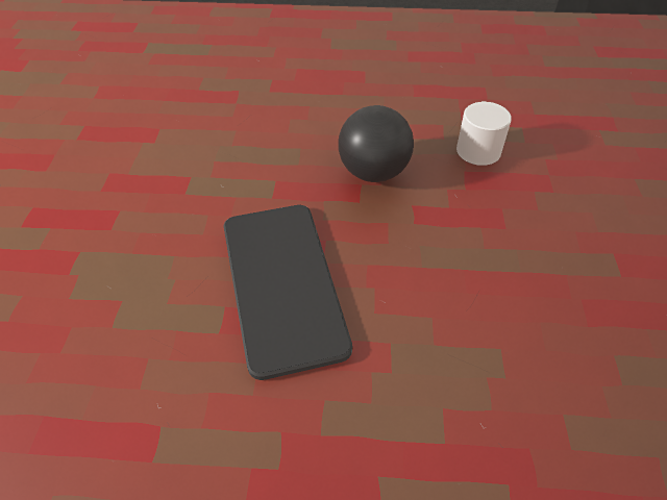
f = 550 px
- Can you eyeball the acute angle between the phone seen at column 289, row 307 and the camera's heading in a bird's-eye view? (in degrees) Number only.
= 14
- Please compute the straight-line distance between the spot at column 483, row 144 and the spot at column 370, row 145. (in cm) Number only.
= 11
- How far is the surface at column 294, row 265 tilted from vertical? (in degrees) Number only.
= 90
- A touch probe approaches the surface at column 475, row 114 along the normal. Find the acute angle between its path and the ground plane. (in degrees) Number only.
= 90
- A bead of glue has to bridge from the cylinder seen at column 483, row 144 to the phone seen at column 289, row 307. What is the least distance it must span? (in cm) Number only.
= 16
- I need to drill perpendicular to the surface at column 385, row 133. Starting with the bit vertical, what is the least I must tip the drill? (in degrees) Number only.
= 37
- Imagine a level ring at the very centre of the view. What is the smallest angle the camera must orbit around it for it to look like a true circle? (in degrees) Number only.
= 40
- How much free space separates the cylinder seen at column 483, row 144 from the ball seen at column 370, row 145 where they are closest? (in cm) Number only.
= 5
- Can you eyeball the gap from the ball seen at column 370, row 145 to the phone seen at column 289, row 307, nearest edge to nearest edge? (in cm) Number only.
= 5
